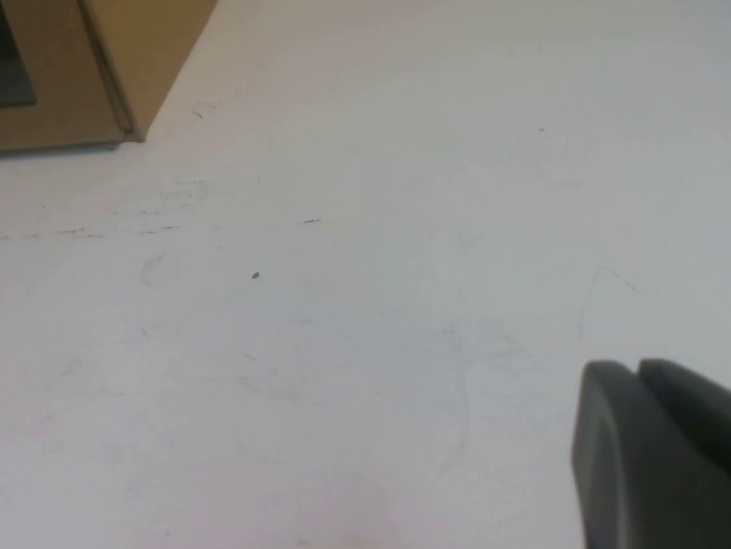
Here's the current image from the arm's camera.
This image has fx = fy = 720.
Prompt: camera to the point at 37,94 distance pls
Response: Looks like 45.5 centimeters.

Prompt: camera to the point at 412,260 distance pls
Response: Looks like 35.9 centimeters.

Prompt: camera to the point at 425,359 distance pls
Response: Looks like 30.9 centimeters.

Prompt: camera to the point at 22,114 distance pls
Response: Looks like 46.6 centimeters.

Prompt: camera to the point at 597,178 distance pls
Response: Looks like 39.1 centimeters.

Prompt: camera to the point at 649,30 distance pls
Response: Looks like 51.4 centimeters.

